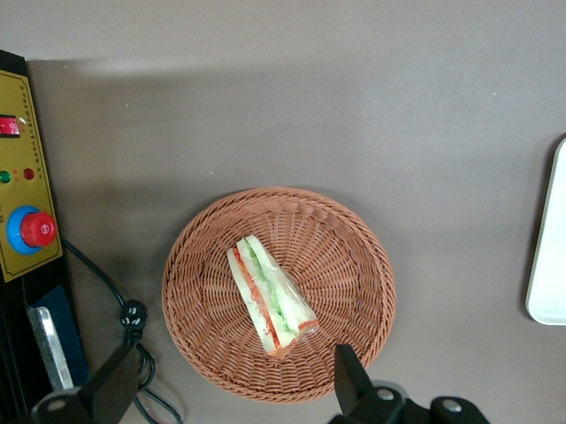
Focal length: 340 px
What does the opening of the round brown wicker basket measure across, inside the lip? 27.1 centimetres.
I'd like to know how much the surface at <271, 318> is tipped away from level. 42 deg.
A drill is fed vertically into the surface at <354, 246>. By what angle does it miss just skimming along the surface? 28 deg.
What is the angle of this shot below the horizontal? 79 deg.
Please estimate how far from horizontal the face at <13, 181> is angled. 87 deg.
